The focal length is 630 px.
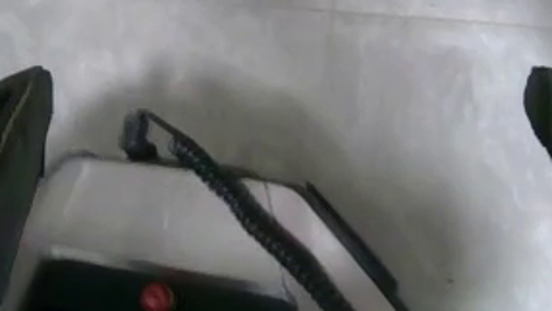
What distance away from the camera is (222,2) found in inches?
32.92

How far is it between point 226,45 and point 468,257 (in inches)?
15.78

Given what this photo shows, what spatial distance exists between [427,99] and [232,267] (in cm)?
34.9

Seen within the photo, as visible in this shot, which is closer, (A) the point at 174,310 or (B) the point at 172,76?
(A) the point at 174,310

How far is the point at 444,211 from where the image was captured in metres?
0.777

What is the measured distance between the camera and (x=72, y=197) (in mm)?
595

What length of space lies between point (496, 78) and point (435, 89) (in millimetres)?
72

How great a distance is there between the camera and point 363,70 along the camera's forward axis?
79.3 cm

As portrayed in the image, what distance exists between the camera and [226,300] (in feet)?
1.853

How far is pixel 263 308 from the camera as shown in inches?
22.05

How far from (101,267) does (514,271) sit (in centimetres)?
47.3

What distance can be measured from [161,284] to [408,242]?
13.34 inches

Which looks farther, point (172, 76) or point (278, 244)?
point (172, 76)

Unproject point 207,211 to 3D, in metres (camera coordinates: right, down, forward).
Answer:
(-0.062, 0.049, 0.571)

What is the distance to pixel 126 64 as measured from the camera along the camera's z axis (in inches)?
34.32

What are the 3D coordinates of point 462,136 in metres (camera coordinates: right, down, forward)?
(0.222, -0.025, 0.770)

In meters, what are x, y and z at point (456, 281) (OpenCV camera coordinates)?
(0.212, 0.147, 0.775)

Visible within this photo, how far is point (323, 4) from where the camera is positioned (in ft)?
2.639

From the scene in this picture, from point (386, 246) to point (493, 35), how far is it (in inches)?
11.18

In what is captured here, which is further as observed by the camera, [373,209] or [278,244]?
[373,209]

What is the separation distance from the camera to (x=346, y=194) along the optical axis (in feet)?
2.621
